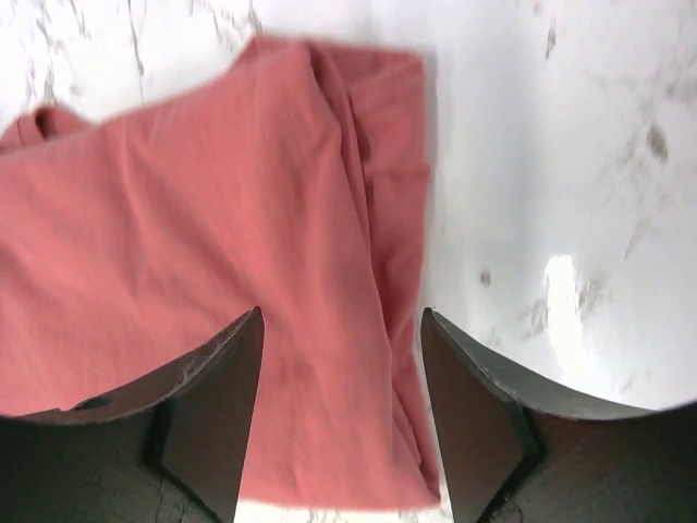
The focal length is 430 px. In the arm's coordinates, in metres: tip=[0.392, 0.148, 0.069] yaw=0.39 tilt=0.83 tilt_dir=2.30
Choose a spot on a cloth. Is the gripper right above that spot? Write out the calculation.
Cloth: at (267, 187)
Where the gripper would land: (367, 305)
Error right in the picture ≈ -0.046 m
Error up in the picture ≈ 0.050 m
Picture right, in the arm's axes = (cos(yaw), sin(yaw)) = (cos(0.39), sin(0.39)) = (0.925, 0.380)
Picture up, in the arm's axes = (-sin(yaw), cos(yaw)) = (-0.380, 0.925)
Move = error right × picture right + error up × picture up = -0.046 × (0.925, 0.380) + 0.050 × (-0.380, 0.925) = (-0.062, 0.029) m
Target = tip + move = (0.392, 0.148) + (-0.062, 0.029) = (0.330, 0.177) m
Length of the move = √((-0.062)² + 0.029²) = 0.068 m
Lined up (within 0.02 m)? 0.068 ≥ 0.02, so no
